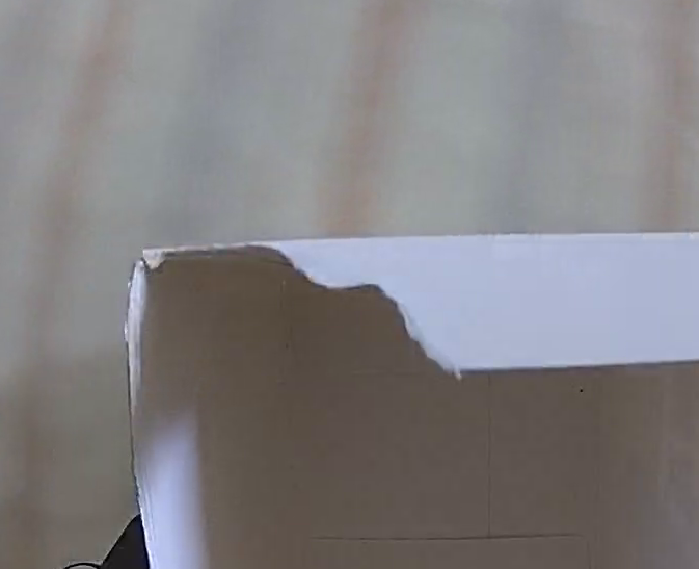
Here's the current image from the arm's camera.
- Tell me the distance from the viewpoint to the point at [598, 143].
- I'd estimate 18.4 cm.
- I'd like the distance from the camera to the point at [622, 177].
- Maybe 18.1 cm.
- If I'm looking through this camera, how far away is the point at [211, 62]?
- 20.1 cm.
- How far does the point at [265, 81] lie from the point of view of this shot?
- About 19.7 cm.
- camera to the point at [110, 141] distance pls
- Its depth is about 20.2 cm.
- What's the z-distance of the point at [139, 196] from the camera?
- 19.7 cm, roughly.
